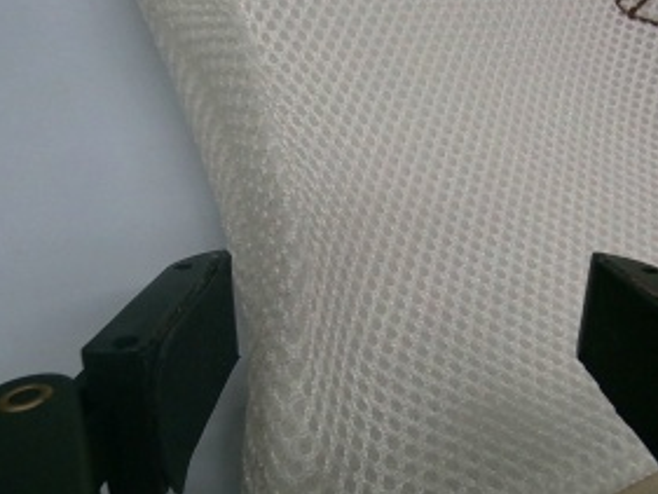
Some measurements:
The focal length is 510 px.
The range from the camera to point (151, 263) is 13 centimeters.
Point (275, 443) appears at a camera distance of 9 centimeters.
From the lens, point (66, 122) is about 15 centimeters away.
In this image, the depth of point (300, 62) is roughly 17 centimeters.
Point (307, 127) sits 15 centimeters from the camera.
The range from the camera to point (134, 249) is 13 centimeters.
